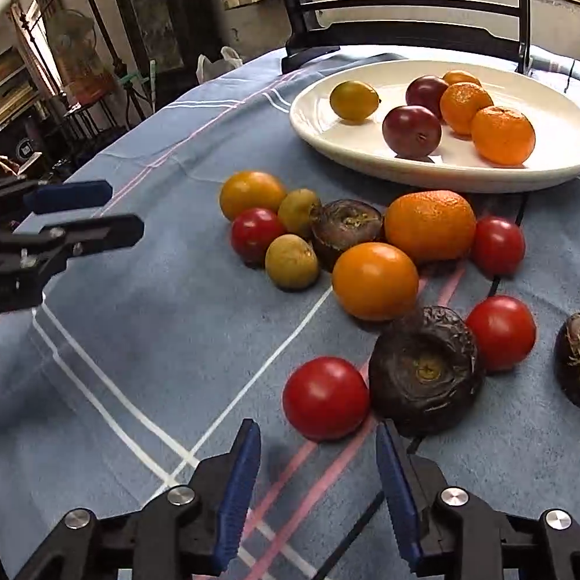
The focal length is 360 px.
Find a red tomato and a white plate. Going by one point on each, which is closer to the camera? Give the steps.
Red tomato: pixel (326, 398), depth: about 12.0 cm
White plate: pixel (567, 134), depth: about 20.4 cm
Compare the depths: 12.0 < 20.4
Closer: red tomato
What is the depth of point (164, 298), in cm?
19.4
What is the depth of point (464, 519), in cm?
6.7
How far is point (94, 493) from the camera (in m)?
0.133
